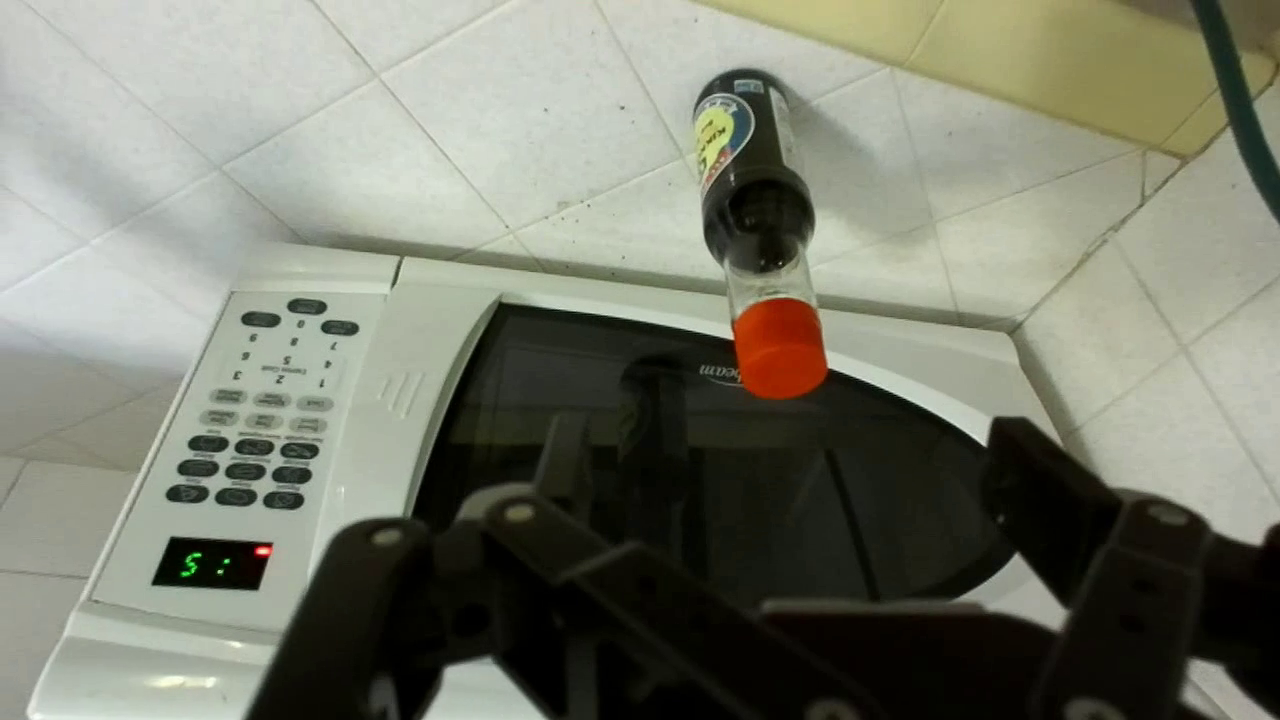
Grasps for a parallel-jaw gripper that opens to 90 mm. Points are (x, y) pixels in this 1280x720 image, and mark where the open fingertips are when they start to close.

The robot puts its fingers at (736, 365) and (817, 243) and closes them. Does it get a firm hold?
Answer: Yes

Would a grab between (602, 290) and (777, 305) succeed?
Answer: No

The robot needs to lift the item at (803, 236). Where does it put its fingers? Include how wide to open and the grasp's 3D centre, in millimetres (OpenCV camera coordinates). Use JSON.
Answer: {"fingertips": [[713, 352], [835, 259]], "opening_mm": 64, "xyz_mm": [47, -20, 275]}

